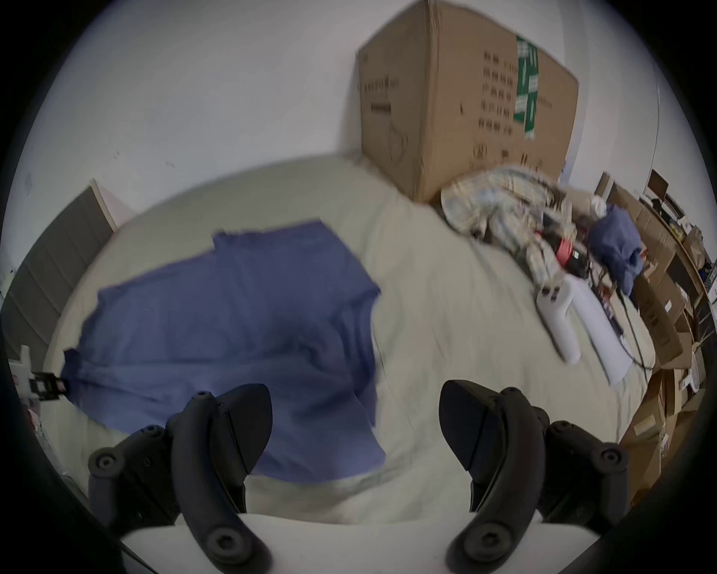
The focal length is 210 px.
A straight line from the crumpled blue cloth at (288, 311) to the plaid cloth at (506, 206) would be 42.0 centimeters long.
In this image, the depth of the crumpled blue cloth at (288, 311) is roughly 25.1 centimeters.
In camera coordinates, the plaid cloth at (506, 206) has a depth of 32.4 centimeters.
